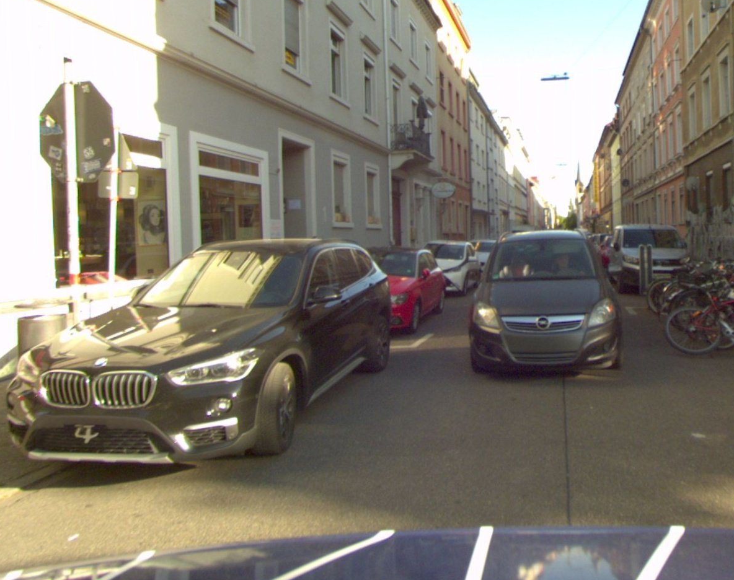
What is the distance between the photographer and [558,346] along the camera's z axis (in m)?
5.48

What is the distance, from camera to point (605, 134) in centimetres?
6629

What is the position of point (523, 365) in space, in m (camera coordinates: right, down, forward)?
(1.59, 0.76, 5.55)

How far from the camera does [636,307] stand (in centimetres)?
1177

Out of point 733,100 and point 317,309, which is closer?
point 317,309

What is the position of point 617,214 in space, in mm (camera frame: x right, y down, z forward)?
(27844, -8261, 58254)

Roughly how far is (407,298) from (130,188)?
4174 mm

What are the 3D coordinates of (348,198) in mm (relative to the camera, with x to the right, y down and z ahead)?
(-428, -2682, 16822)

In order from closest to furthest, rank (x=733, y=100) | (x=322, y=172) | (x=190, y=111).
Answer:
(x=190, y=111)
(x=322, y=172)
(x=733, y=100)

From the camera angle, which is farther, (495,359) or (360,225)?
(360,225)

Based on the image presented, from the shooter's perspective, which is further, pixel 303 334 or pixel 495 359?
pixel 495 359

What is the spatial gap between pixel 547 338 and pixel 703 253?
19.5 meters

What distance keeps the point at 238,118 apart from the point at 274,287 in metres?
5.63

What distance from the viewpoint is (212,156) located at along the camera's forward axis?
10784 mm

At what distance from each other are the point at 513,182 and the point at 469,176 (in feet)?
107

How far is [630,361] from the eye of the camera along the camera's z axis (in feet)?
22.9

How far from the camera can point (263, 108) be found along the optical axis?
12357mm

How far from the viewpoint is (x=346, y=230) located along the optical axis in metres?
16.4

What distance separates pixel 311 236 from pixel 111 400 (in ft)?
36.0

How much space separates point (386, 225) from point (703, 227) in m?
13.1

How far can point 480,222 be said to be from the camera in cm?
3992

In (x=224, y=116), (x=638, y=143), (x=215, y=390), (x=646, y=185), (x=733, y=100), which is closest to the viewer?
(x=215, y=390)

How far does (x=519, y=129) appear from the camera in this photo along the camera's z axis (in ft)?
222
